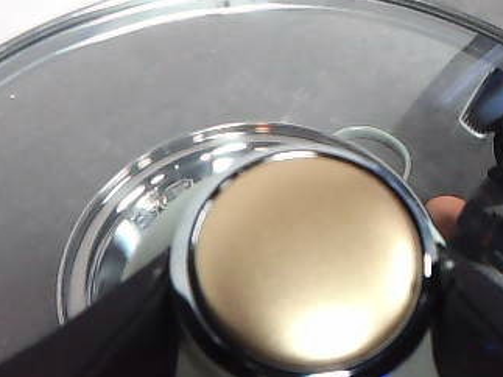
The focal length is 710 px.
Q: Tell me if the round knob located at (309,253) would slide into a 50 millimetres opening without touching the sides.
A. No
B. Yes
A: B. Yes
